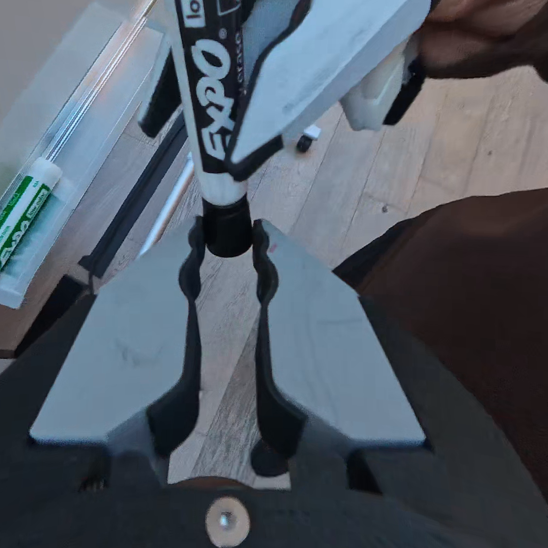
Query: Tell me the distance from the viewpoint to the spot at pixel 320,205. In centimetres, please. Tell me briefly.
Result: I'd estimate 128.7 centimetres.
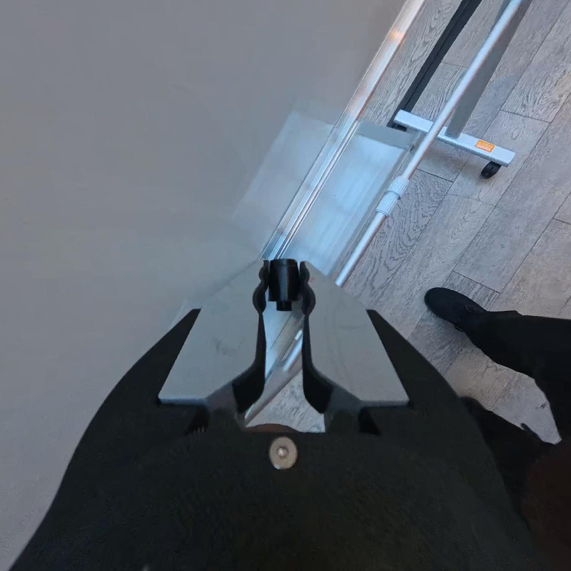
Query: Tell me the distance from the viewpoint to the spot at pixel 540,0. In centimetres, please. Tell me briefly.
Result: I'd estimate 88.4 centimetres.
